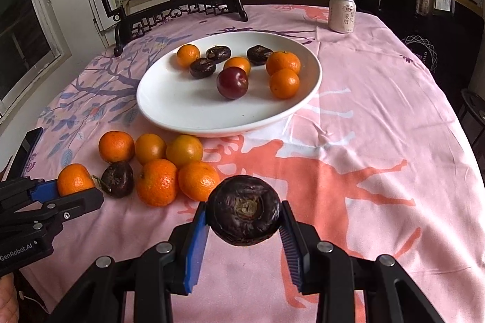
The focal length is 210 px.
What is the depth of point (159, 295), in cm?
5.0
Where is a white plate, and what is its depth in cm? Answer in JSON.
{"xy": [165, 114], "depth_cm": 25.3}
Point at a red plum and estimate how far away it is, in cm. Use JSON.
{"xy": [232, 82], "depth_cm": 24.0}
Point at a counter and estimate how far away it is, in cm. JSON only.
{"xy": [369, 142], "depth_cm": 20.6}
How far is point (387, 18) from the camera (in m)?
1.507
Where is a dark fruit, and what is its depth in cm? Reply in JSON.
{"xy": [243, 209], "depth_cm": 10.7}
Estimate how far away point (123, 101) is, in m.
0.310
